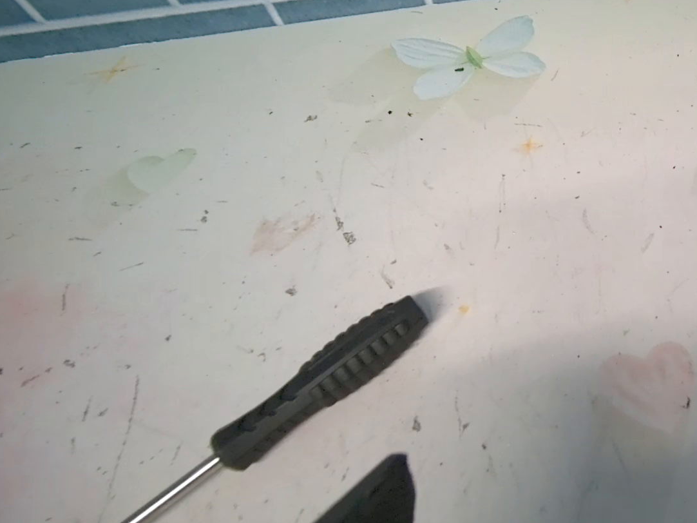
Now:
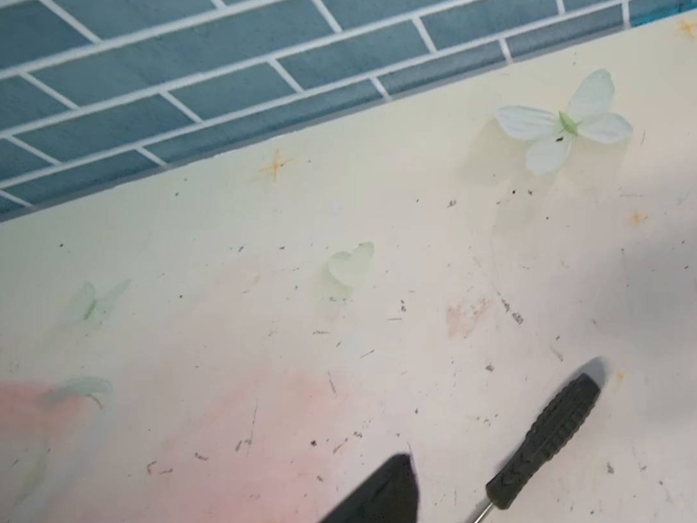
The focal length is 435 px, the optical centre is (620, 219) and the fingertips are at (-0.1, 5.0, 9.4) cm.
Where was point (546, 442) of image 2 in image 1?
[324, 374]
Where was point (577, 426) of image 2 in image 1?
[383, 367]
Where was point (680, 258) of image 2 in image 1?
[571, 188]
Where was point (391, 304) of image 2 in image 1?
[191, 214]
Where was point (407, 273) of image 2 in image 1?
[226, 182]
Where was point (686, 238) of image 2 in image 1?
[583, 169]
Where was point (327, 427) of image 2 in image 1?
[29, 352]
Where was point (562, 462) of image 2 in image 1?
[348, 412]
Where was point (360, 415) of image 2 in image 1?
[85, 339]
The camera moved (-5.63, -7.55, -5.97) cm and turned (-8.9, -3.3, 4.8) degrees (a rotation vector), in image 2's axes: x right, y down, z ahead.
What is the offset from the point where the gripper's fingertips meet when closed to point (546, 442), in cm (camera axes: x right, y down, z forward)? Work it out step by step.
Match in image 1: (324, 374)
Lens distortion: small
With the camera's turn undone = (324, 374) rotated by (8.9, 3.3, -4.8) degrees = (381, 318)
Disparity in x = 381 − 546 = -165 px
Pixels from centre = 381 − 620 = -239 px
Depth = (focal length × move right − pixels from centre × move ahead) / disparity = (435 × (-5.63) − (-239) × (-5.97)) / (-165) = (-2449.05 − 1426.83) / (-165) = -3875.88 / (-165) = 23.5 cm
Right of the camera ≈ -4.0 cm
Down from the camera ≈ 11.2 cm
Offset = (right, down, depth) − fingertips = (-4.0, 11.2, 23.5) − (-0.1, 5.0, 9.4) = (-3.9, 6.2, 14.1) cm
If I closed now, would that point be between the fingertips? no
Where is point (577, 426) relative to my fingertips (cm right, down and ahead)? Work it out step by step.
Match in image 1: (383, 367)
Lens distortion: small
With the camera's turn undone = (383, 367) rotated by (8.9, 3.3, -4.8) degrees = (433, 309)
Disparity in x = 433 − 577 = -144 px
Pixels from centre = 433 − 620 = -187 px
Depth = (focal length × move right − pixels from centre × move ahead) / disparity = (435 × (-5.63) − (-187) × (-5.97)) / (-144) = (-2449.05 − 1116.39) / (-144) = -3565.44 / (-144) = 24.8 cm
Right of the camera ≈ -2.5 cm
Down from the camera ≈ 11.0 cm
Offset = (right, down, depth) − fingertips = (-2.5, 11.0, 24.8) − (-0.1, 5.0, 9.4) = (-2.4, 6.0, 15.4) cm
If I closed now, would that point be between the fingertips? no
